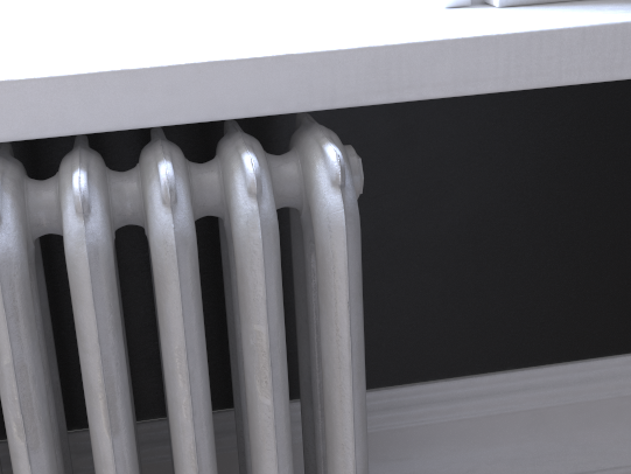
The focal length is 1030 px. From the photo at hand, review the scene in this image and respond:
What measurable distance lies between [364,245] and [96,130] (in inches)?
21.4

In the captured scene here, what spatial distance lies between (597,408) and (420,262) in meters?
0.39

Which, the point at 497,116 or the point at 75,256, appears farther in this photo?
the point at 497,116

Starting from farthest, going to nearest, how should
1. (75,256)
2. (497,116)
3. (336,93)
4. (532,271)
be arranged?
1. (532,271)
2. (497,116)
3. (336,93)
4. (75,256)

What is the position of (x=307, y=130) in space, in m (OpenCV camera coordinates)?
(-0.01, -0.12, 1.15)

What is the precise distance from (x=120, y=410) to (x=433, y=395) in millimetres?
648

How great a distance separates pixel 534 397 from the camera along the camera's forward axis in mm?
1631

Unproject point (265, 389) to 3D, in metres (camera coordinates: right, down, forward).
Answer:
(-0.05, 0.16, 1.11)

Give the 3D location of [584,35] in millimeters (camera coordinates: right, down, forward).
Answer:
(296, -221, 1145)

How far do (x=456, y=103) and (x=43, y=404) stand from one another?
0.71 metres

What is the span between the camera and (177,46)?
1152 millimetres

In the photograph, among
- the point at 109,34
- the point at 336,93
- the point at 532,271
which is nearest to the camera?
the point at 336,93

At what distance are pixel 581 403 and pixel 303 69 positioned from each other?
2.72 feet

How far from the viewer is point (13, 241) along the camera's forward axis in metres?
1.02

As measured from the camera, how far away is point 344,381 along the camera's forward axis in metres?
1.13

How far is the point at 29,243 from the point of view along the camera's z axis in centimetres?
109

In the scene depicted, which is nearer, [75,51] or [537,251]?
[75,51]

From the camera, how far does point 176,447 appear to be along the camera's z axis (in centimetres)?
113

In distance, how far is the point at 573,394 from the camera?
164cm

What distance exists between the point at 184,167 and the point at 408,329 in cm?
59

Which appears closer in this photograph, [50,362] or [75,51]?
[75,51]

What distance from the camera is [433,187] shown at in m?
1.50

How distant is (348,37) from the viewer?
114 centimetres
